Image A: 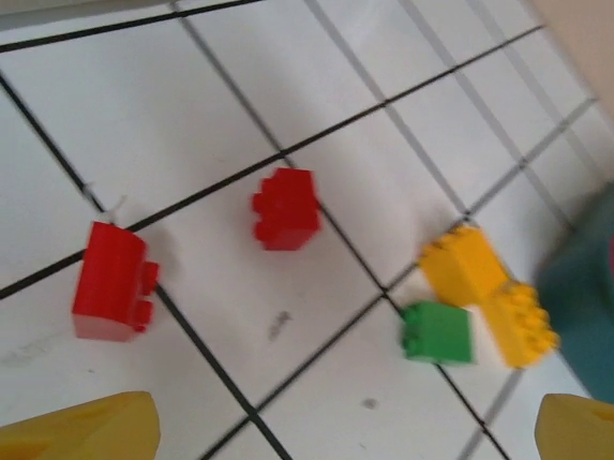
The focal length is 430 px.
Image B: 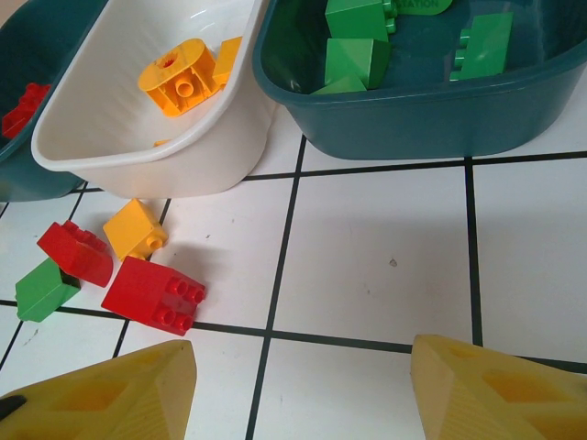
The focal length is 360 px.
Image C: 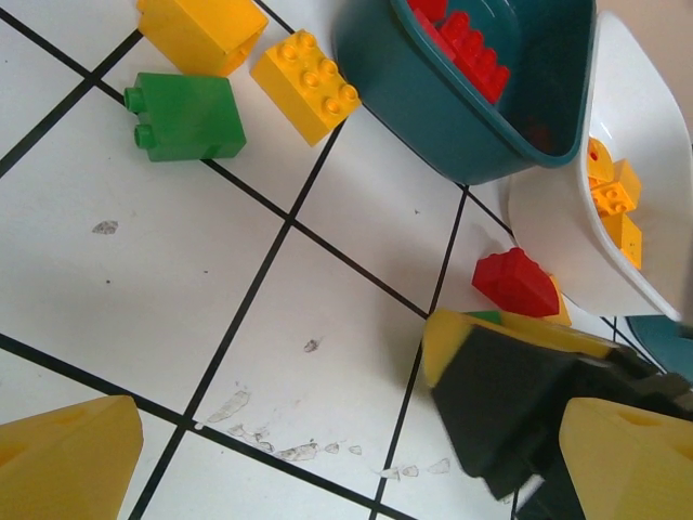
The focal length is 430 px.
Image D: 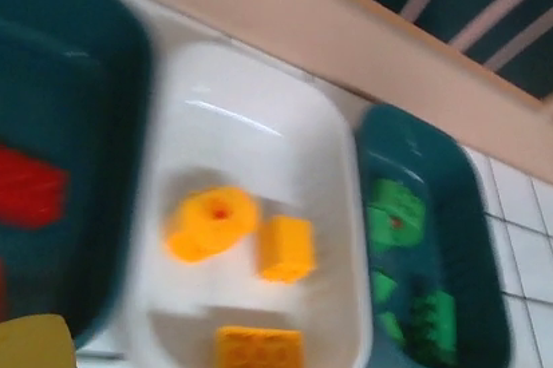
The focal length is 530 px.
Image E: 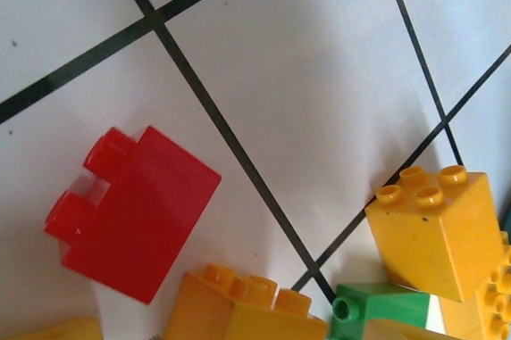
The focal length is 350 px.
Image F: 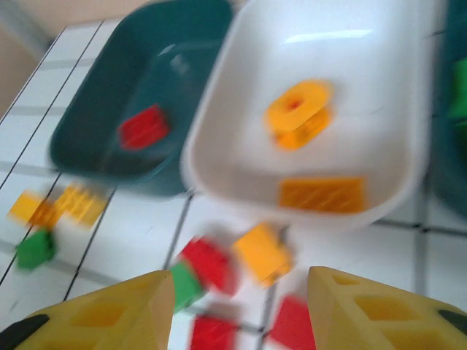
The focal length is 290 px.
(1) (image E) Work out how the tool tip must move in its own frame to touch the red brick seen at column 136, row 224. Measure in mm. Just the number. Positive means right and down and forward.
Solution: (-22, -33, +1)
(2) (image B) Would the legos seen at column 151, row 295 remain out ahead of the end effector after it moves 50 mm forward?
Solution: Yes
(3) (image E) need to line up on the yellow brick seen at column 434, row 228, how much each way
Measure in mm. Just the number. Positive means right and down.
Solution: (+70, -12)
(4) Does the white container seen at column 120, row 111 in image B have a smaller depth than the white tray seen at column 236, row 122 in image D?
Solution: Yes
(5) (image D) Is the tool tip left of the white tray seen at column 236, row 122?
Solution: No
